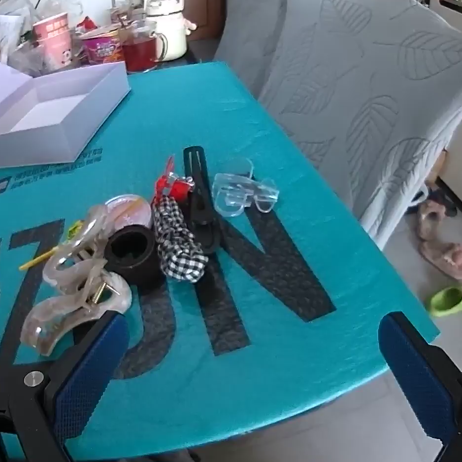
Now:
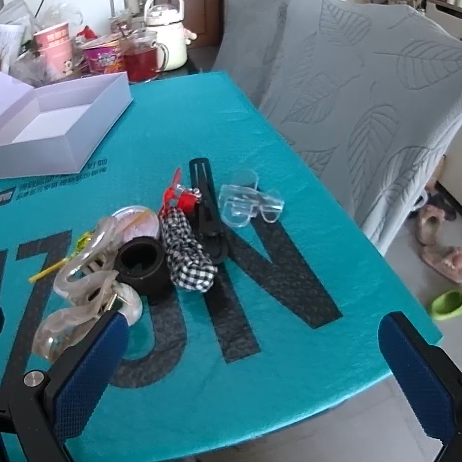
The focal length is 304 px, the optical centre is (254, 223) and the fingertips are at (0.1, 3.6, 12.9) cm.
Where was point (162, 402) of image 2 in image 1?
[147, 393]
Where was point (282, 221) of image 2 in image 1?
[277, 211]
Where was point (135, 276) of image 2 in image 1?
[125, 265]
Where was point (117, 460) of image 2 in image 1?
[103, 452]
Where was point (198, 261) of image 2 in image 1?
[188, 250]
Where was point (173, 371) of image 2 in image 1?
[161, 363]
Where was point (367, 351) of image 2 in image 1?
[360, 345]
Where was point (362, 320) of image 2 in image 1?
[355, 313]
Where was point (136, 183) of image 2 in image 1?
[130, 172]
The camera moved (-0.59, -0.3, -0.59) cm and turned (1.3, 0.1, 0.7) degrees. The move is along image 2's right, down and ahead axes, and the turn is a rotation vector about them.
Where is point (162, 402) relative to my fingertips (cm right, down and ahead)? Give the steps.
Same point in image 1: (147, 393)
Lens distortion: too large to triangulate
Depth by eye ≈ 16.2 cm
Right of the camera ≈ -5.8 cm
Down from the camera ≈ 11.3 cm
Offset = (right, down, depth) − fingertips = (-5.8, 11.3, 16.2) − (0.1, 3.6, 12.9) = (-5.9, 7.7, 3.3) cm
Would the fingertips close on that exact spot? no
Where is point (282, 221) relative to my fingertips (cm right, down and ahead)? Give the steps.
Same point in image 1: (277, 211)
Lens distortion: small
Without the rotation = (277, 211) rotated by (-1.3, -0.1, -0.7) degrees = (276, 218)
Shift in x = 276 − 282 = -6 px, too small to triangulate
Depth by eye ≈ 27.6 cm
Right of the camera = (x − centre x) × depth / focal length = (282 − 254) × 27.6 / 304 = 2.5 cm
Down from the camera = (y − centre y) × depth / focal length = (221 − 223) × 27.6 / 304 = -0.2 cm
Offset = (right, down, depth) − fingertips = (2.5, -0.2, 27.6) − (0.1, 3.6, 12.9) = (2.4, -3.8, 14.7) cm
Would the fingertips close on that exact spot? no
